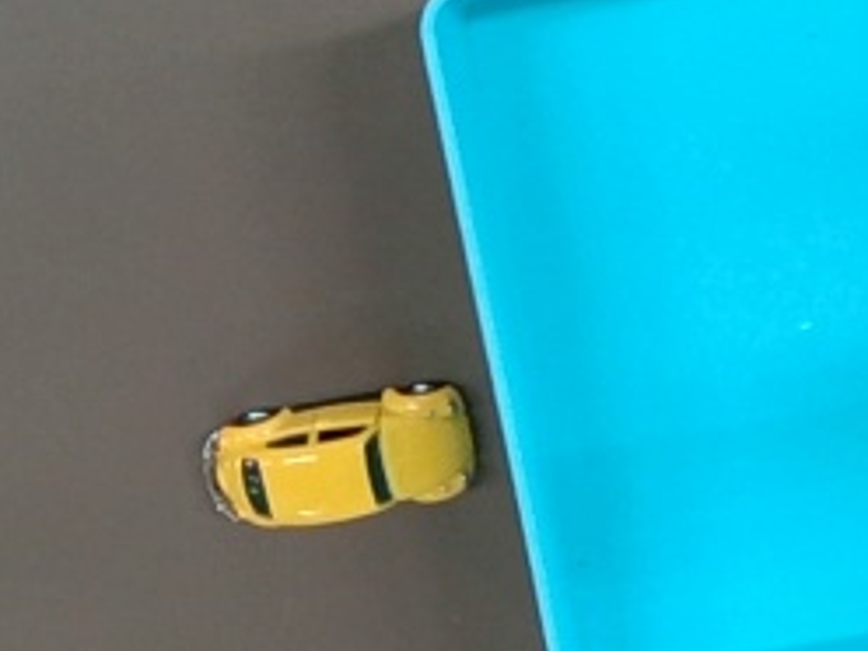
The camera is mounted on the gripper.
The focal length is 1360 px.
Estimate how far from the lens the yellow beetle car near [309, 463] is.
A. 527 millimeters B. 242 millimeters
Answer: A
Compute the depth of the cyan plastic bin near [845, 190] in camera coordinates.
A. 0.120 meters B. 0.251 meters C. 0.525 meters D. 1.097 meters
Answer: C
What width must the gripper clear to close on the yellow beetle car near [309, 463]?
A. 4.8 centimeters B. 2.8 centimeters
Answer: A
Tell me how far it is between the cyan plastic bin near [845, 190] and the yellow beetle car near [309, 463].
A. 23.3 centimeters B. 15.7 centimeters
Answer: A
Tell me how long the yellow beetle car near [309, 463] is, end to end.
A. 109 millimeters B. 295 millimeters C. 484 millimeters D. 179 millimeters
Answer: A
